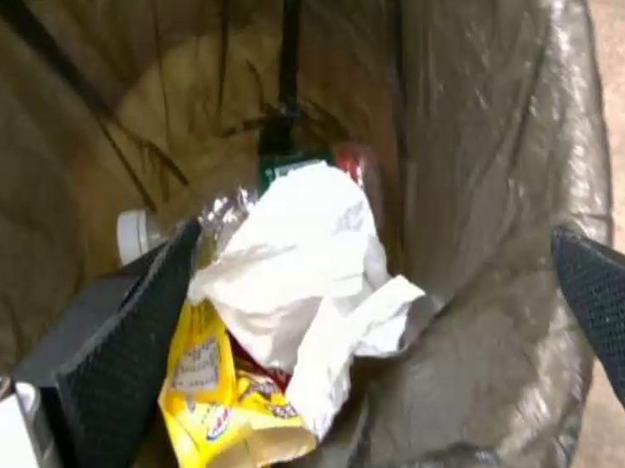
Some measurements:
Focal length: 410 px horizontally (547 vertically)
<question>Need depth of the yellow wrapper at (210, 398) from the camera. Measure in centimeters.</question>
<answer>It's 22.2 cm away.</answer>
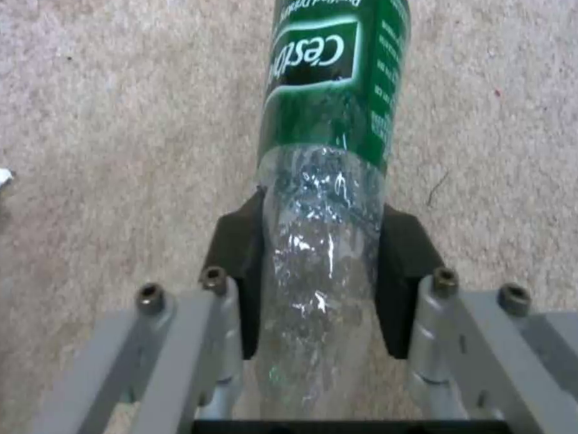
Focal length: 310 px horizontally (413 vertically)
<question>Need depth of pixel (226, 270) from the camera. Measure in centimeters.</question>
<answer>It's 8.9 cm away.</answer>
